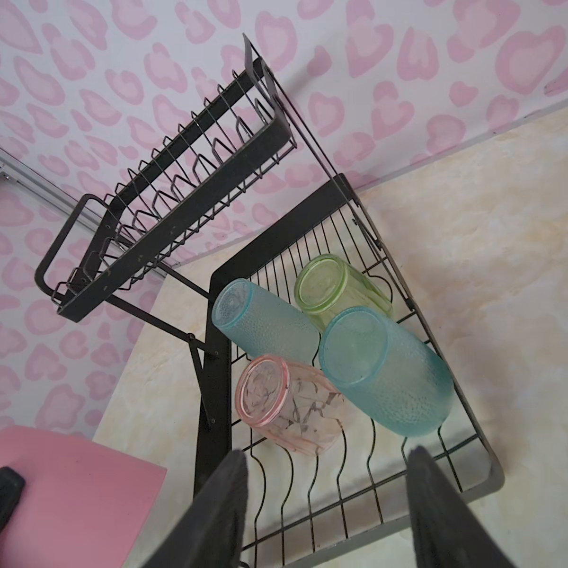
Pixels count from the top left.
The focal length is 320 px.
The up/down offset of the rack seen at <327, 503> from the tool axis, in the gripper frame, is 22.1cm down.
For the fingers to line up with the rack seen at <327, 503>, the hand should shift 0.3cm to the right.
The distance between the lens and the rack seen at <327, 503> is 30.2cm.
